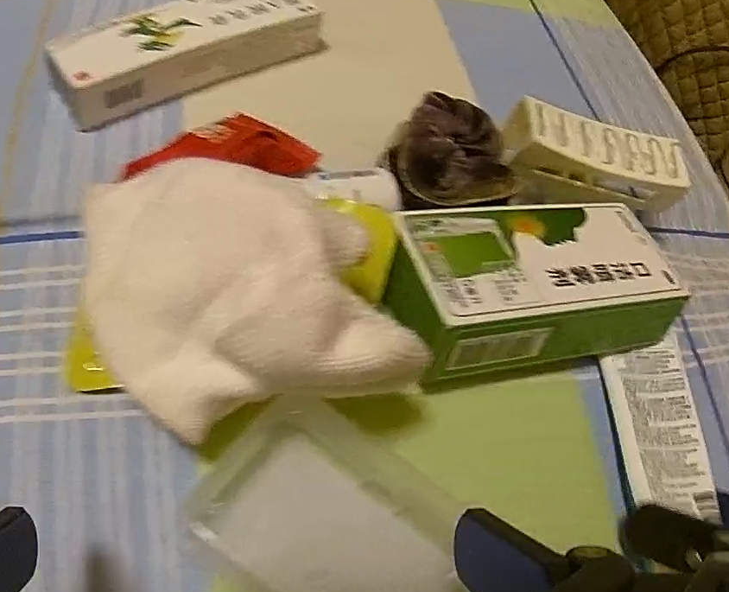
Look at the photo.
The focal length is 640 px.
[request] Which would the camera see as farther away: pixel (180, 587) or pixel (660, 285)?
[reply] Pixel (660, 285).
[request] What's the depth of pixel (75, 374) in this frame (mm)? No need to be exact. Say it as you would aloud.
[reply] Two hundred three millimetres.
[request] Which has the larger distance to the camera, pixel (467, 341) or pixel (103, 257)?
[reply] Pixel (467, 341).
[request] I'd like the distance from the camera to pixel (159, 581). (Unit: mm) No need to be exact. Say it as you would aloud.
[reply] One hundred seventy-seven millimetres.
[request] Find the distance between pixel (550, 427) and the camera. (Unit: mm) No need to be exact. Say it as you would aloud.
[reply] Two hundred forty millimetres.
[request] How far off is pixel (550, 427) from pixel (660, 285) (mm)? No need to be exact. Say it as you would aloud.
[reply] Seventy-seven millimetres.
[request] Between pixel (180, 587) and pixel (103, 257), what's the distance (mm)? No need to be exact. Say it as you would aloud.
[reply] One hundred six millimetres.
